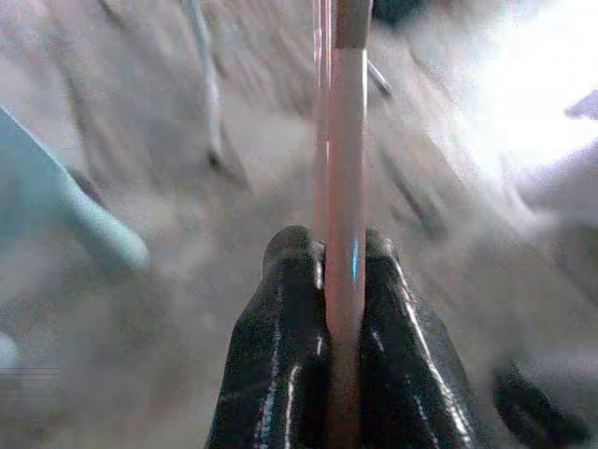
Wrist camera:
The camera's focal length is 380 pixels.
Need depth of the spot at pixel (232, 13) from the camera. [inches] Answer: 38.4 in.
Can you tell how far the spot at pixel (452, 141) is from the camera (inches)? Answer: 36.3 in.
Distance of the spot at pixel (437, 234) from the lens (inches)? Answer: 32.5 in.
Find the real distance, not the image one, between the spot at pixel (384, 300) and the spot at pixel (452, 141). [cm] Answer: 95.4 cm.
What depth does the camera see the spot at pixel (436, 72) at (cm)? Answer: 101.3 cm.
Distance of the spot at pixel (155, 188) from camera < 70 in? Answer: Yes.
